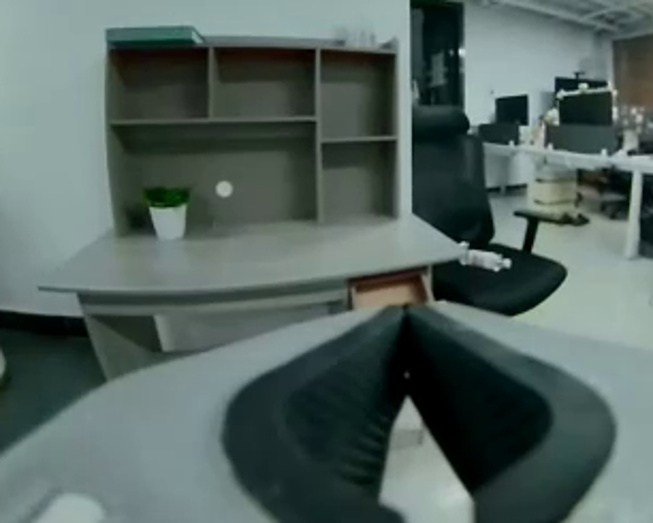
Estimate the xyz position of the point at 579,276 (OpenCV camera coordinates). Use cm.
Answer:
(161.6, 21.4, 178.8)

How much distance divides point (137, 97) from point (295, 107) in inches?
20.18

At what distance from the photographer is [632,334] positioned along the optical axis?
4.015ft

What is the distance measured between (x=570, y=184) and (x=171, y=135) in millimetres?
3298

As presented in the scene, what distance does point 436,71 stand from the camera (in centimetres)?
330.0

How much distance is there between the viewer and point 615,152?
1703mm

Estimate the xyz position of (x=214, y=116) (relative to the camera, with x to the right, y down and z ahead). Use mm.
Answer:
(-335, -389, 850)

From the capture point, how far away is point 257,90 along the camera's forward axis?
923 mm

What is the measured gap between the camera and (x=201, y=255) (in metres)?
0.847

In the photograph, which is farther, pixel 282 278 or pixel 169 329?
pixel 169 329

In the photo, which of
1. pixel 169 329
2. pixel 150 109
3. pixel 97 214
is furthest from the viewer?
pixel 169 329

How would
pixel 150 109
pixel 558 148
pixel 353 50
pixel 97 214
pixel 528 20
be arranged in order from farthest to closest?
pixel 528 20 > pixel 558 148 > pixel 97 214 > pixel 150 109 > pixel 353 50

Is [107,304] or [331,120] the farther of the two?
[331,120]

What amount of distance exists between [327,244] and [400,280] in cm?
21.7

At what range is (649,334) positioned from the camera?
1.179m

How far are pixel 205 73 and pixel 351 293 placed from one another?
784 millimetres

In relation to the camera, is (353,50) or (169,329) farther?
(169,329)

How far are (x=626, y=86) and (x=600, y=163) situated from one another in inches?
125.11

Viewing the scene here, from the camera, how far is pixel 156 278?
728mm

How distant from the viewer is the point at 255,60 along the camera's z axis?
880 mm

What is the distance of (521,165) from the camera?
370.3cm

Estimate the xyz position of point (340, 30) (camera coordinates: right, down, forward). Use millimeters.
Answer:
(19, -736, 864)

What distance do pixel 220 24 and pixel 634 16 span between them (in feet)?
17.445
